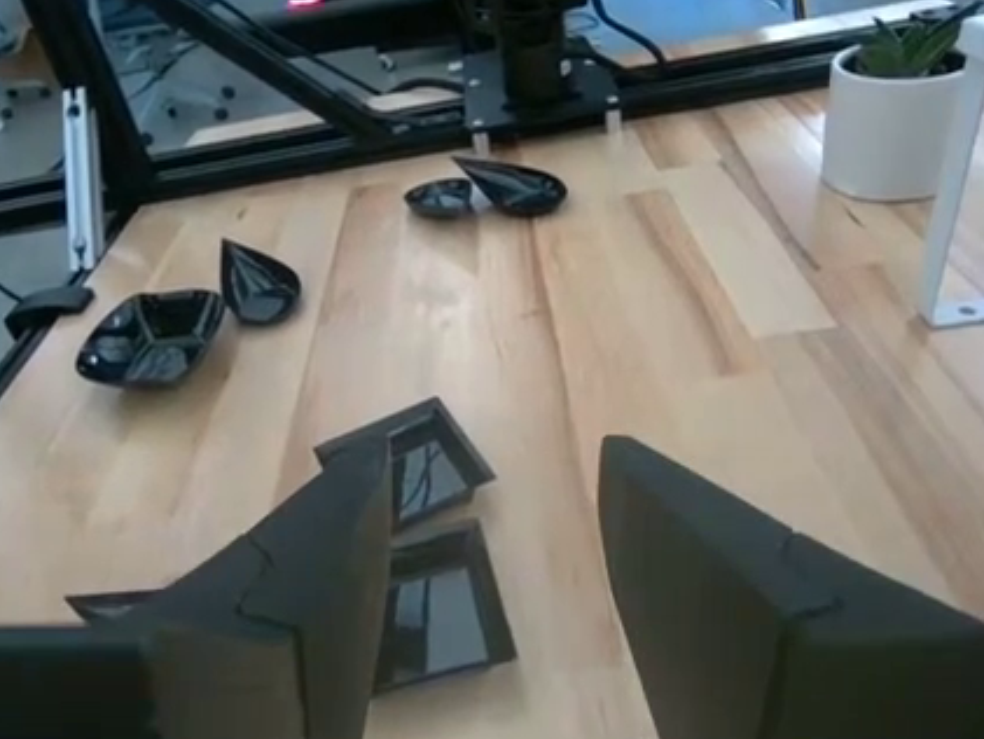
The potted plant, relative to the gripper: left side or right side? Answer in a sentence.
Relative to my fingers, the potted plant is on my right.
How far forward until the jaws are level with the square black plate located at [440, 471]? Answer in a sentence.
The square black plate located at [440, 471] lies ahead of the gripper tips, along the gripper axis, by 19.0 centimetres.
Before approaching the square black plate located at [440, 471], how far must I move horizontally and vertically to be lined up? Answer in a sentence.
To center the square black plate located at [440, 471] on the tool axis, the gripper moves 0.7 centimetres to the left and 11.2 centimetres down.
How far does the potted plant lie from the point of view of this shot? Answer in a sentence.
In this image, the depth of the potted plant is roughly 42.8 centimetres.
